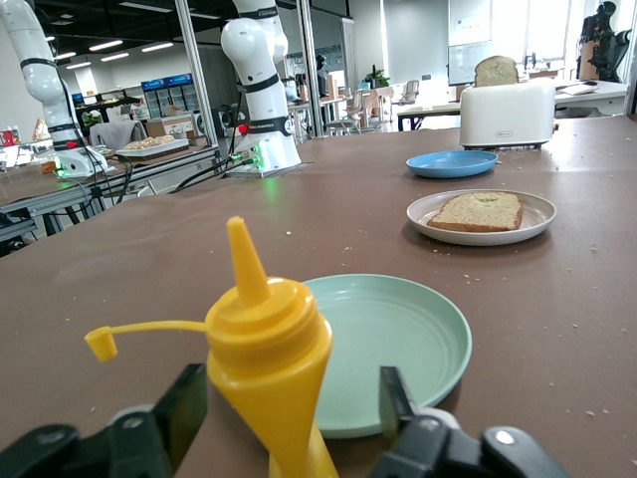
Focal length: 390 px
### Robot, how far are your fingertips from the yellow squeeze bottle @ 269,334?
That's about 58 mm.

